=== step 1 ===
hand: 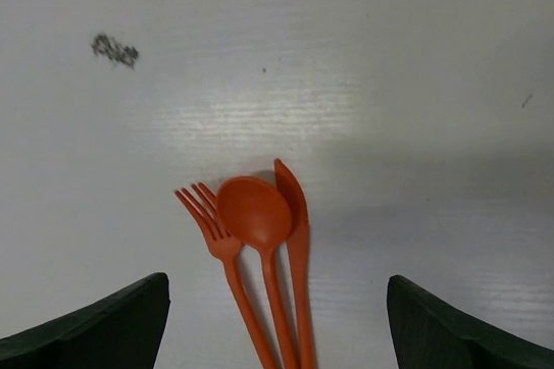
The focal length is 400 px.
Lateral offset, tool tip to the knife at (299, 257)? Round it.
right 1 centimetre

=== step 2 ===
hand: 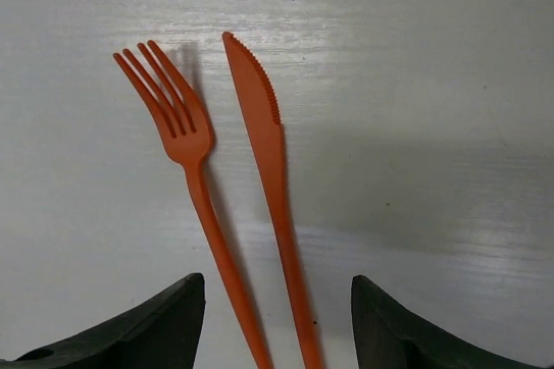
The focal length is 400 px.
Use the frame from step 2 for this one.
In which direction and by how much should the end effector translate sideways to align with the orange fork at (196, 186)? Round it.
left 3 centimetres

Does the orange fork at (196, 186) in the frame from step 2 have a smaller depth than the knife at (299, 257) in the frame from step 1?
yep

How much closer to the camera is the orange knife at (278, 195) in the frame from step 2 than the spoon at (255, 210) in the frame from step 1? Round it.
4 centimetres

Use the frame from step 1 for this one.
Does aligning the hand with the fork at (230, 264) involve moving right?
nope

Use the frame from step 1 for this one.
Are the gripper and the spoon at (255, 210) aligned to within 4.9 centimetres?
yep

